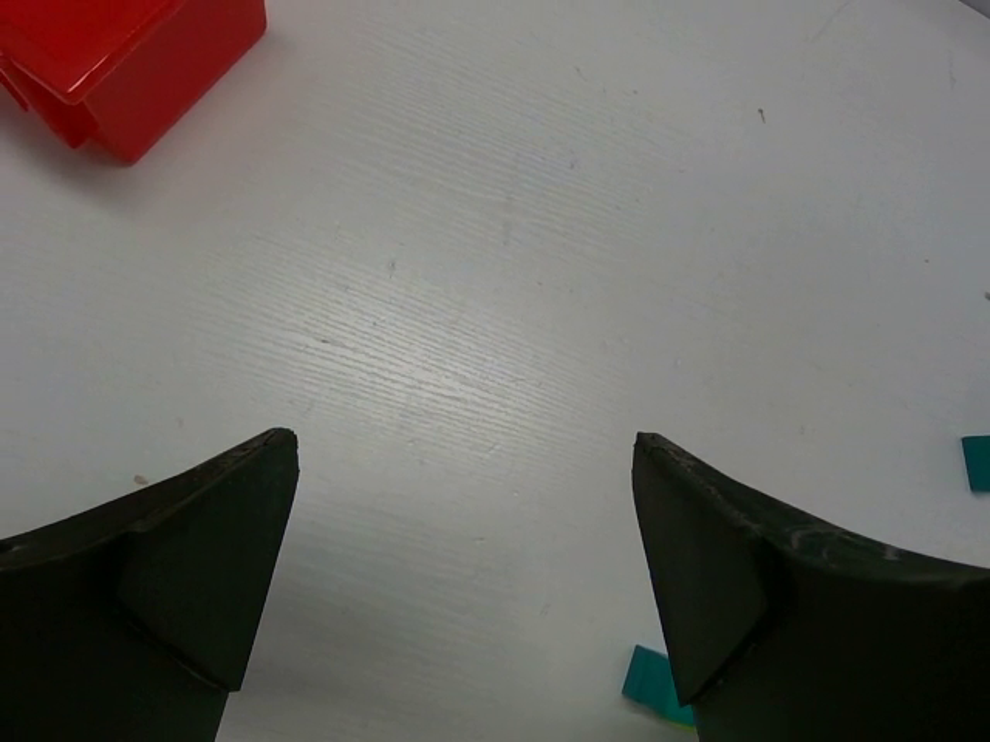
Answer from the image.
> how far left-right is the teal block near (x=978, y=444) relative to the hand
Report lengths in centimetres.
right: 31.8 cm
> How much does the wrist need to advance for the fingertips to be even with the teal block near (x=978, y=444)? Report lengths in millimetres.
128 mm
